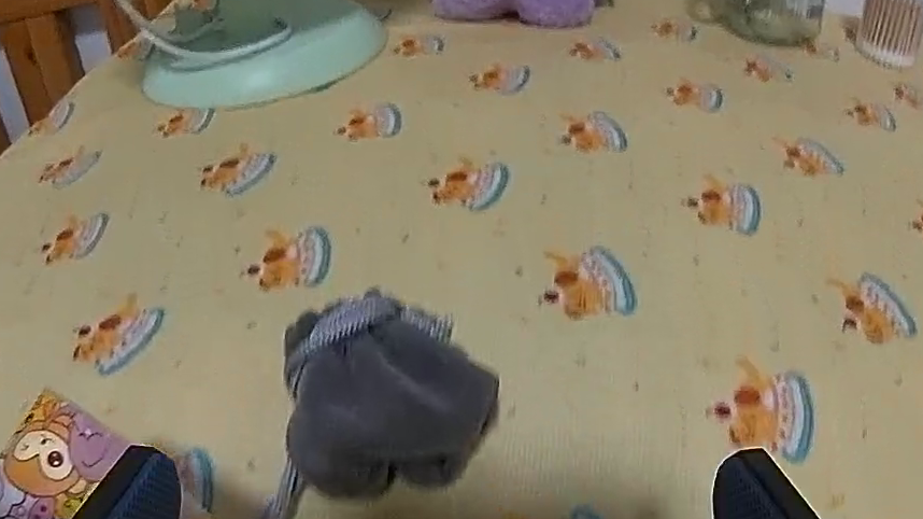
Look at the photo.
Operator: If the camera's axes are x forward, y left, z up, what are the coordinates of the grey fuzzy pouch relative to the camera, in centimetres?
Robot: [16.6, 1.5, -3.4]
